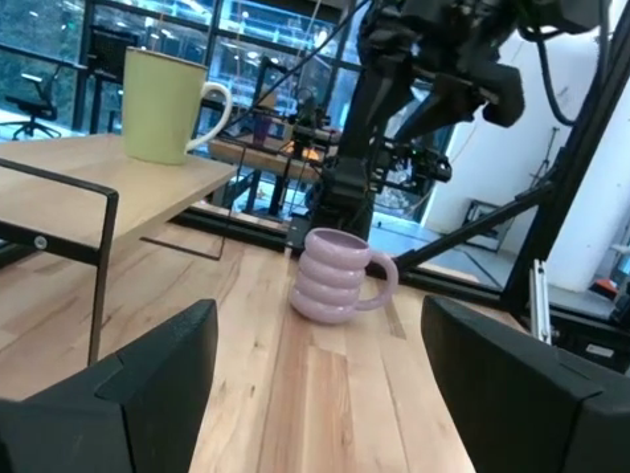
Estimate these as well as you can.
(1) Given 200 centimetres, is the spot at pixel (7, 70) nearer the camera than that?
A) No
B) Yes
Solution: A
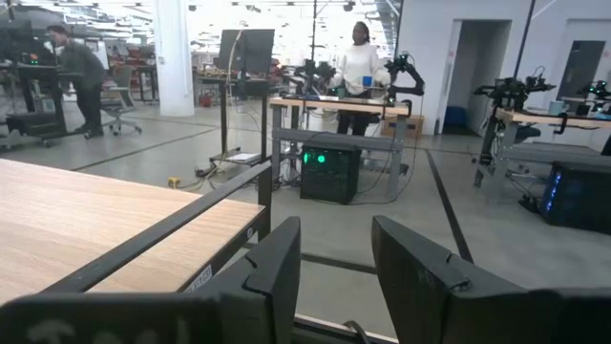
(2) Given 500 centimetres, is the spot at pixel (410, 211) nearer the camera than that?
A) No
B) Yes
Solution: B
